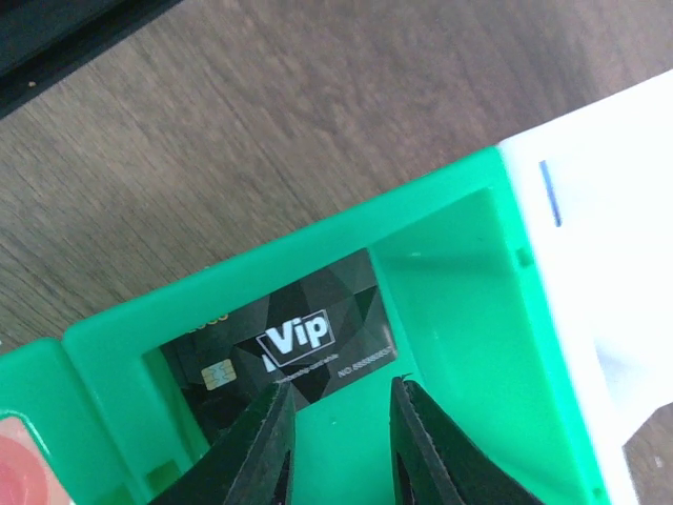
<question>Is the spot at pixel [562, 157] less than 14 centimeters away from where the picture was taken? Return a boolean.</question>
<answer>false</answer>
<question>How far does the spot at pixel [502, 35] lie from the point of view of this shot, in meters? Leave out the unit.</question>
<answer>0.228</answer>
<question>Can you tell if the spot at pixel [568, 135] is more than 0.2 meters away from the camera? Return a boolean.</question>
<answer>false</answer>
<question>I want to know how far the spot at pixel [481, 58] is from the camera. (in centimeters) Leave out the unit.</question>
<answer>22.1</answer>
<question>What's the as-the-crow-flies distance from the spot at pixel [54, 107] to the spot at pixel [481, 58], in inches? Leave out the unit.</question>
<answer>7.9</answer>
